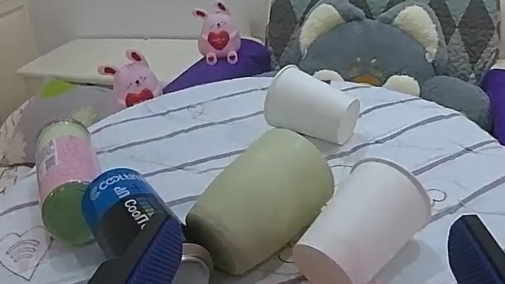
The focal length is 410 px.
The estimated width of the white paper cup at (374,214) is 58 mm.
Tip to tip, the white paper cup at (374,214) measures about 102 mm.
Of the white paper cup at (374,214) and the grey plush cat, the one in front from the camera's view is the white paper cup.
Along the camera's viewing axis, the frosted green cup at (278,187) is 290 mm out.
